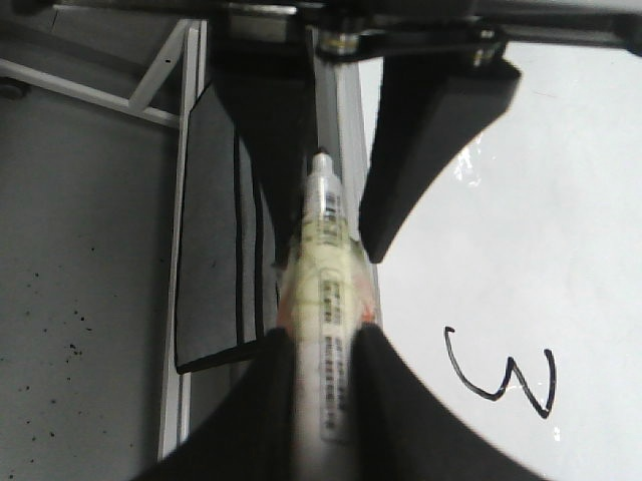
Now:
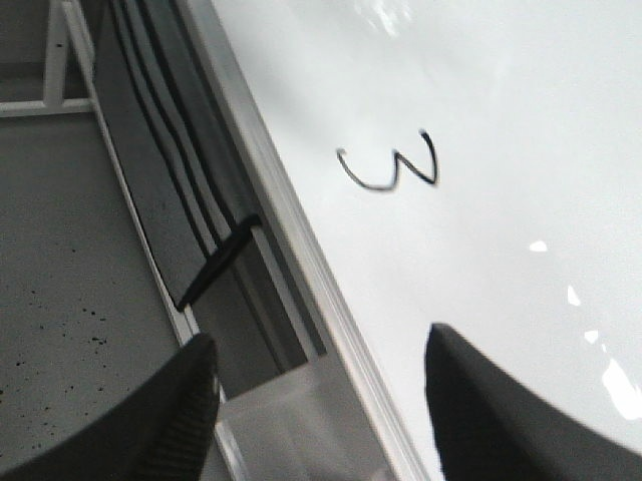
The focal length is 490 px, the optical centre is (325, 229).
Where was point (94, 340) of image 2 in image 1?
[71, 347]
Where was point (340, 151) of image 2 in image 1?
[449, 330]
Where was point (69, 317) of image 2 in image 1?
[58, 313]
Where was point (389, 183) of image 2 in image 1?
[494, 390]
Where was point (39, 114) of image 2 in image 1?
[118, 111]
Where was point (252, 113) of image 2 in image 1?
hidden
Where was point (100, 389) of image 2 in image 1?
[53, 401]
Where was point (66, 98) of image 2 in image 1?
[152, 107]
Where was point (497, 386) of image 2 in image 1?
on the gripper
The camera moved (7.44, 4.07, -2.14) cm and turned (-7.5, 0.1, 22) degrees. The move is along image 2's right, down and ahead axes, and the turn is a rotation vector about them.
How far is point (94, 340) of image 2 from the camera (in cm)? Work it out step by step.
In image 1: (71, 347)
Lens distortion: small
With the camera's turn undone = (71, 347) rotated by (7.5, -0.1, -22) degrees = (127, 365)
Shift in x = 127 - 94 = 33 px
Pixels from centre = 127 - 325 = -198 px
Depth = (focal length · move right - pixels from centre · move ahead) / shift = (490 · 7.44 - (-198) · (-2.14)) / 33 = (3645.6 - 423.72) / 33 = 3221.88 / 33 = 97.6 cm
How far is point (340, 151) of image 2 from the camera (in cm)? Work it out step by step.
In image 1: (449, 330)
Lens distortion: small
With the camera's turn undone = (449, 330) rotated by (7.5, -0.1, -22) degrees = (463, 213)
Shift in x = 463 - 340 = 123 px
Pixels from centre = 463 - 325 = 138 px
Depth = (focal length · move right - pixels from centre · move ahead) / shift = (490 · 7.44 - 138 · (-2.14)) / 123 = (3645.6 - (-295.32)) / 123 = 3940.92 / 123 = 32.0 cm
